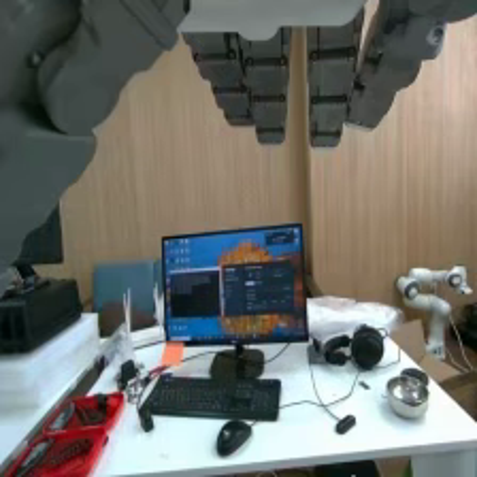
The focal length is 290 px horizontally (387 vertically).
Query: closer to camera: the metal bowl or the monitor at pixel (237, 288)?
Result: metal bowl
Query: What does the metal bowl measure across in centimetres? Number only.
Result: 10.2
Query: In the real world, how long is the monitor at pixel (237, 288) in centimetres? Number only.
Result: 53.4
Query: What distance separates the mouse from the camera in centimetres? Number only.
Result: 76.6
Query: how far away is the keyboard at pixel (250, 399) from the metal bowl at pixel (407, 397)
In centimetres, please. Number only.
Result: 45.2
